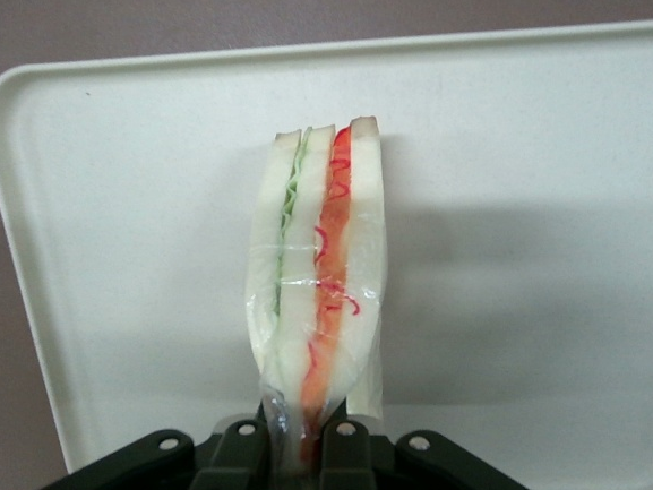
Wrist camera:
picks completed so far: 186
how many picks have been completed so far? 186 picks have been completed so far.
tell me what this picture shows a black gripper is at a plastic-wrapped sandwich over a white tray.
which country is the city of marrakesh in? morocco
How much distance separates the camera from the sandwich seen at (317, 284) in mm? Maybe 151 mm.
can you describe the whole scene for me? a sandwich in clear plastic wrap stands upright between the black fingers of a gripper, with green and orange-red fillings showing between white layers. behind it is a big off-white tray with rounded corners and a raised rim. the tray sits on a plain brownish-grey surface, and a soft shadow falls to the right.
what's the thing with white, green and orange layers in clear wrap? a wrapped sandwich
